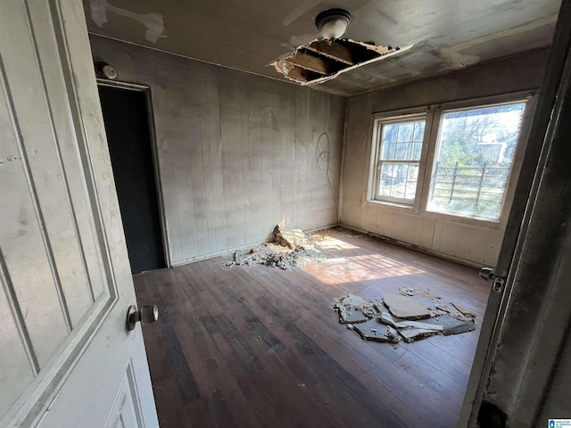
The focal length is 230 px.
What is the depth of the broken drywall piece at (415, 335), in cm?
191.0
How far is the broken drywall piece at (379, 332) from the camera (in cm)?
192.7
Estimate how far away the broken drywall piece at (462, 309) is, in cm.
219.1
